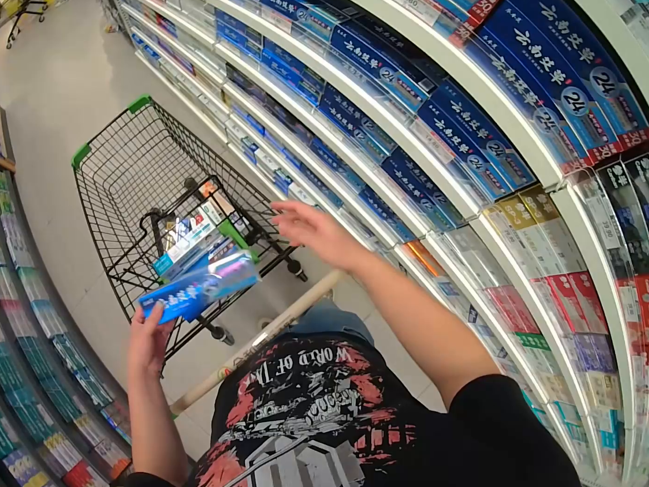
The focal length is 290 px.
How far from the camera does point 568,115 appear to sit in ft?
0.791

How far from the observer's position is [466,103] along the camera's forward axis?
0.374 meters

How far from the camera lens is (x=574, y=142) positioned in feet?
0.843

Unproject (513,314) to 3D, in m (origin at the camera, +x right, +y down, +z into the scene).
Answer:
(0.525, 0.193, 0.649)

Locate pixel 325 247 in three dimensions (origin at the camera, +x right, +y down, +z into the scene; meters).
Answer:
(0.001, 0.006, 0.393)

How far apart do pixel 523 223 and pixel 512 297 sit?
0.275 meters

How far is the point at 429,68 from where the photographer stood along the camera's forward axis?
0.438m

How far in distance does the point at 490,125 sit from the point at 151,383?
69.6cm

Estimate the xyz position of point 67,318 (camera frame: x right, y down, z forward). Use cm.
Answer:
(-140.0, 40.3, 104.7)

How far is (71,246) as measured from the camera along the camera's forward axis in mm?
1152

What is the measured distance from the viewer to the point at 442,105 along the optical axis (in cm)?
41.2

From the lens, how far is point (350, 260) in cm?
39.7

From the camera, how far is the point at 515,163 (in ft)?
1.247

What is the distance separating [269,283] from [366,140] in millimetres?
843

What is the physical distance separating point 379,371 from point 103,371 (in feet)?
5.001

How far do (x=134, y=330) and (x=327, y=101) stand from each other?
651 millimetres

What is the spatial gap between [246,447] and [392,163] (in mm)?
630

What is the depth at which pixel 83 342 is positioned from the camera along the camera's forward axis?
1.082 metres
